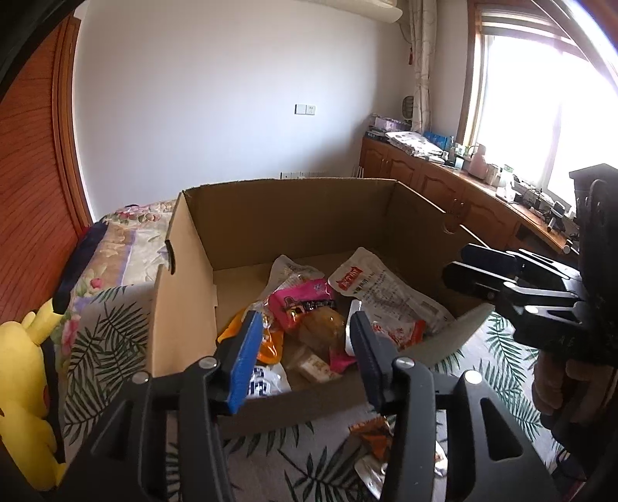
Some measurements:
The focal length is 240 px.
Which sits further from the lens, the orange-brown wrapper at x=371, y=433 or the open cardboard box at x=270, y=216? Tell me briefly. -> The farther one is the open cardboard box.
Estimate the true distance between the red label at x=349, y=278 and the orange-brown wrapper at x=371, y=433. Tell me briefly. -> Roughly 17.7 cm in a straight line.
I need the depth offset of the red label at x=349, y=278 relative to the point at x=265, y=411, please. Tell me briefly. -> I'd say 17.8 cm.
